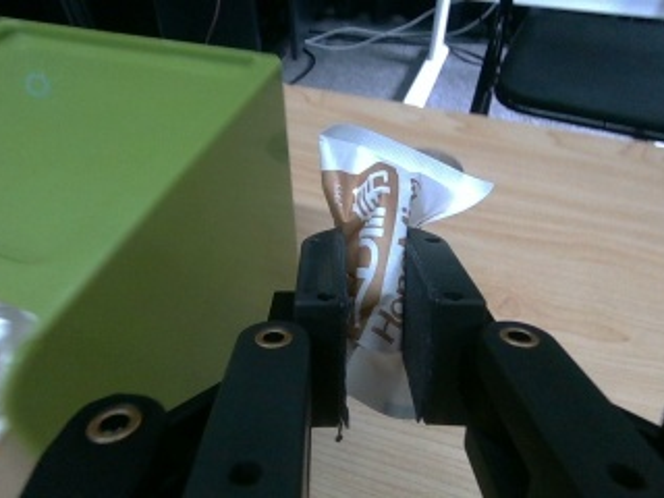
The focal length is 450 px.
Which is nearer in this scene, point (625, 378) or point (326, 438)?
point (326, 438)

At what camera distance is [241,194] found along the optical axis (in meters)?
0.158

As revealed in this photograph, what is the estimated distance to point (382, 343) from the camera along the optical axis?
0.324 ft

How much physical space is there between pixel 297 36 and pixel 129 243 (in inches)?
69.65

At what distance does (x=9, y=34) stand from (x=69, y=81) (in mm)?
57

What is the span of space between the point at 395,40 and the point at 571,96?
132.7 centimetres

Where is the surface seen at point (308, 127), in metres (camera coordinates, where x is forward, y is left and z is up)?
(0.368, 0.020, 0.099)

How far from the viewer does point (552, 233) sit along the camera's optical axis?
28.5 centimetres

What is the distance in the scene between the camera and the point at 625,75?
2.624 ft

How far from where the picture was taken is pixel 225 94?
0.153m

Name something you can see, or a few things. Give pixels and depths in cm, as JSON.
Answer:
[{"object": "white-and-brown packet", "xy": [382, 250], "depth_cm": 9.9}]

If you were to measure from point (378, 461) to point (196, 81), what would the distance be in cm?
16.9

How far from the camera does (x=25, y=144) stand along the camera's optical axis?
0.448ft

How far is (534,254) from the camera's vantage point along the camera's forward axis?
0.897ft

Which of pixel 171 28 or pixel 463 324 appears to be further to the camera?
pixel 171 28

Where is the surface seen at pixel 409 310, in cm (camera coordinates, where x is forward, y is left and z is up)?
(9.2, -1.6, -1.2)

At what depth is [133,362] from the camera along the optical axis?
11.7 cm
